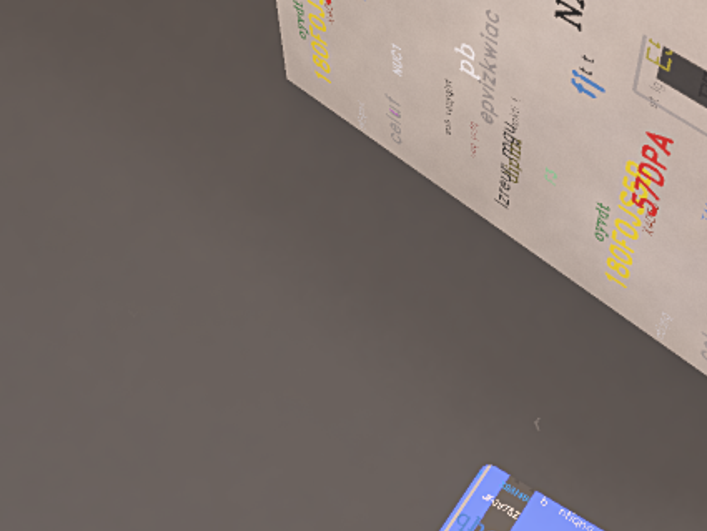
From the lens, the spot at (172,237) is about 46.6 centimetres away.
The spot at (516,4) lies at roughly 36.4 centimetres from the camera.
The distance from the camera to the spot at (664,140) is 35.5 centimetres.
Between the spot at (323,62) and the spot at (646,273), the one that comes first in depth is the spot at (646,273).
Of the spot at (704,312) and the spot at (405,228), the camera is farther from the spot at (405,228).
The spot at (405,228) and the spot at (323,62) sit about 7.3 centimetres from each other.
